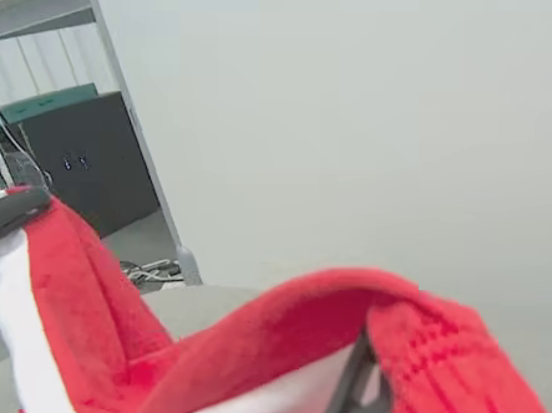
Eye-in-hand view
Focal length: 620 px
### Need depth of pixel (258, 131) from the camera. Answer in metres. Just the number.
0.975

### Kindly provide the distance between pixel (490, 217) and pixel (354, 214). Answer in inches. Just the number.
8.9

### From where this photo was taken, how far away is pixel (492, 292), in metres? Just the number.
0.751

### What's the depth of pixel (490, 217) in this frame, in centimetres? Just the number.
71.7

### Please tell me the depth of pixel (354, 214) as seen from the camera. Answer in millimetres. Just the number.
889

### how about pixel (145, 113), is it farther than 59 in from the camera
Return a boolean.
false

